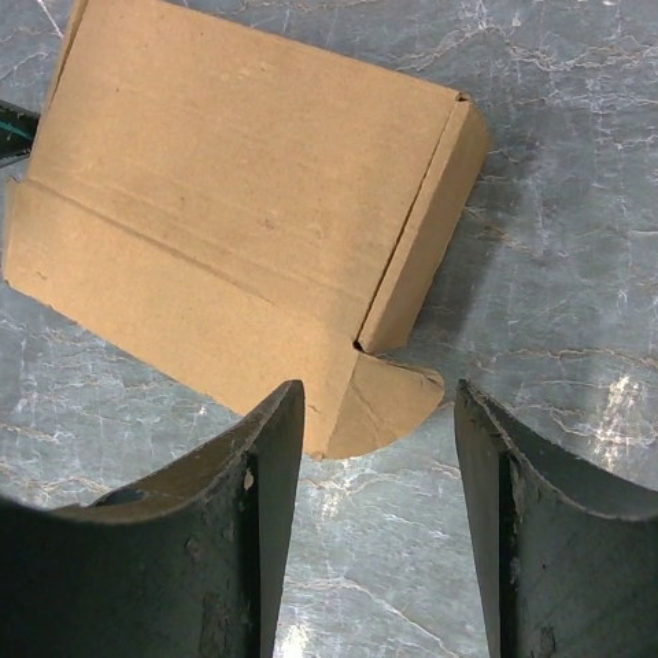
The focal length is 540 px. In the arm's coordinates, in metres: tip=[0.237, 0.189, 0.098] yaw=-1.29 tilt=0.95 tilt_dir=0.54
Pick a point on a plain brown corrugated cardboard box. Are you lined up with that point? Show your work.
Plain brown corrugated cardboard box: at (240, 198)
Where the gripper would land, going straight down: (425, 382)
Offset right in the picture ≈ -0.065 m
Offset up in the picture ≈ 0.069 m
Picture right, in the arm's axes = (cos(yaw), sin(yaw)) = (cos(-1.29), sin(-1.29)) = (0.277, -0.961)
Picture up, in the arm's axes = (-sin(yaw), cos(yaw)) = (0.961, 0.277)
Move = offset right · picture right + offset up · picture up = -0.065 · (0.277, -0.961) + 0.069 · (0.961, 0.277) = (0.048, 0.082) m
New position = tip + move = (0.237, 0.189) + (0.048, 0.082) = (0.285, 0.271) m
Length of the move = √(0.048² + 0.082²) = 0.095 m
Lined up (within 0.02 m)? 0.095 ≥ 0.02, so no
